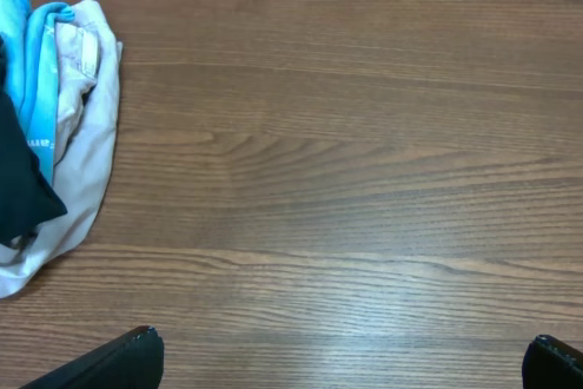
On which side should I place a label so it sits over the black fabric at (13, 200), left or right? Left
To keep a napkin apart from the black fabric at (13, 200), which side of the photo, left or right, should it be placed on? Right
